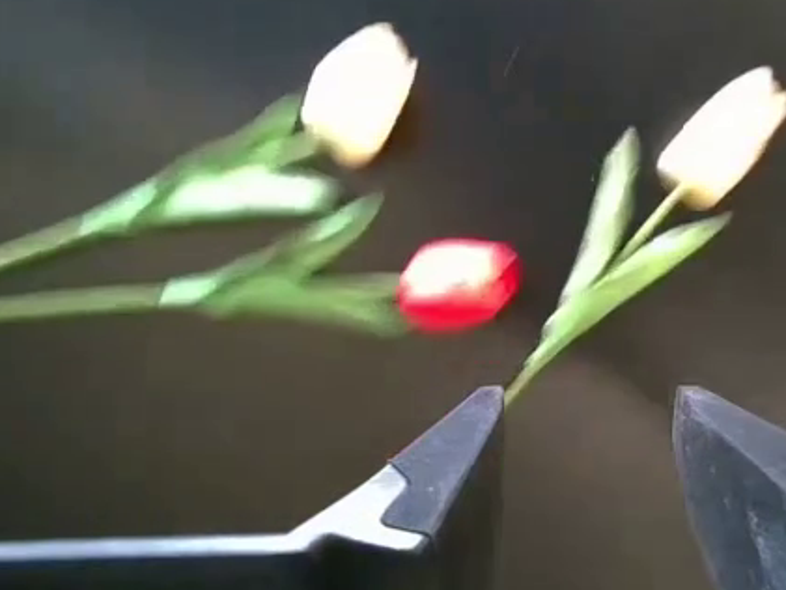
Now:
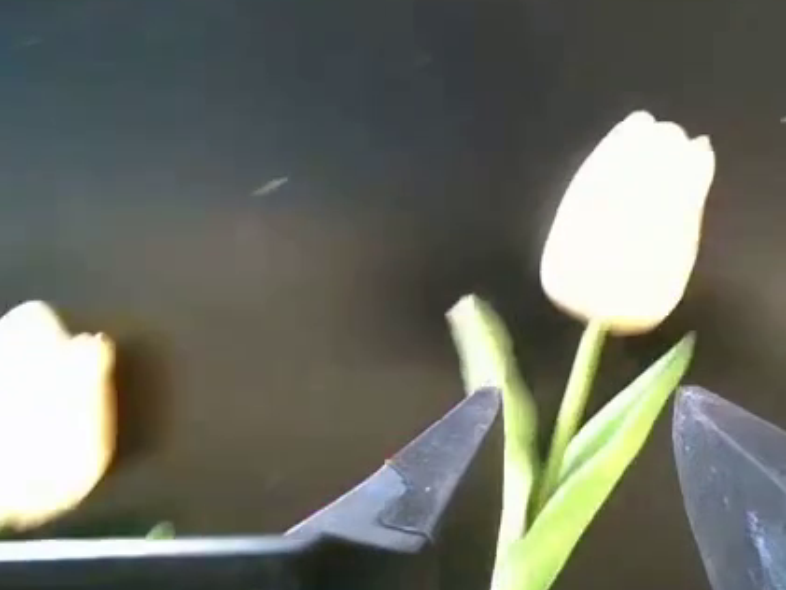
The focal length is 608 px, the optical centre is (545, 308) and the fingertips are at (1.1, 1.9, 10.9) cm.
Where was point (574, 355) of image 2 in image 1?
[656, 208]
